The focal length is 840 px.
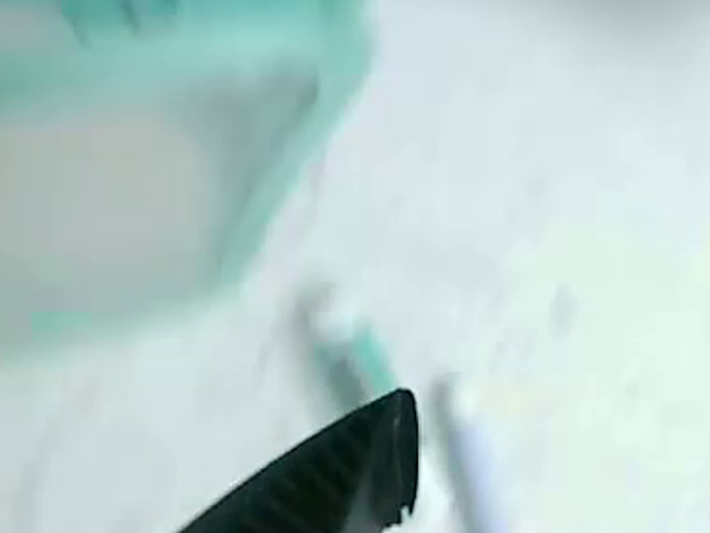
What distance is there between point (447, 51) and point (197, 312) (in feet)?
0.530

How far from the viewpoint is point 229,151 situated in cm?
32.7

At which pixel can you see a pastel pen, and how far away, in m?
(486, 526), 0.299 m

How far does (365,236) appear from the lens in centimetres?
32.8

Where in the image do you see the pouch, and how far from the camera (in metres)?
[97,116], 0.320 metres

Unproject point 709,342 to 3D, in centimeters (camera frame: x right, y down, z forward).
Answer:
(15.4, 3.3, 34.9)

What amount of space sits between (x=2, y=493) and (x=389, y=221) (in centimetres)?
16.0

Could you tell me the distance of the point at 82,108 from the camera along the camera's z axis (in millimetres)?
320

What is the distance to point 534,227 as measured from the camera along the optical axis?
0.348 meters

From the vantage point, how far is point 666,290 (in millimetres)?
353

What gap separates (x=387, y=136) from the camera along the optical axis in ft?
1.137

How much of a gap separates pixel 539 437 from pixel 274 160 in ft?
0.485

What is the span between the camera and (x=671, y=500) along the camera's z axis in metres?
0.320

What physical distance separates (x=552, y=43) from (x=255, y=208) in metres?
0.167

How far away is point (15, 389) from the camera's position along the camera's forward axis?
28.0cm

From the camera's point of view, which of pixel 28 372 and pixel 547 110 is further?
pixel 547 110

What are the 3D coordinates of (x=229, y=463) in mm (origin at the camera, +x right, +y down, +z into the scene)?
(-41, 66, 287)
